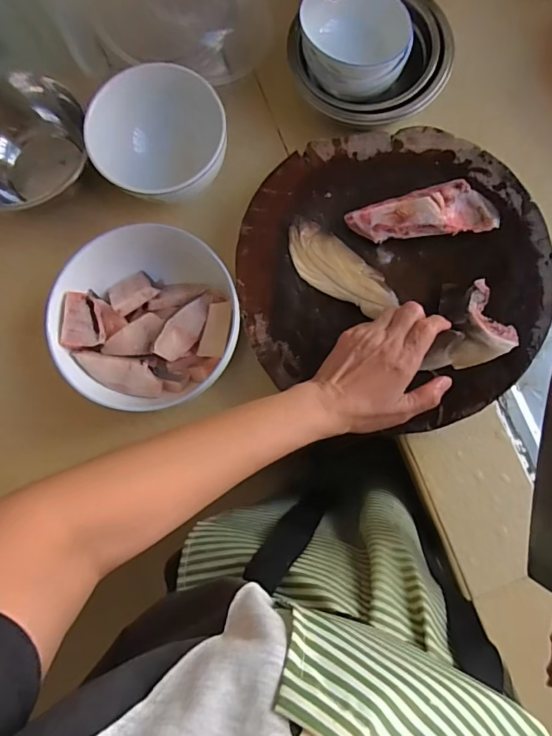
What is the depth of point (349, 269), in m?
0.449
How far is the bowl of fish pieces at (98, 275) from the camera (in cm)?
46.2
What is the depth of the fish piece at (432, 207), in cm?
46.6
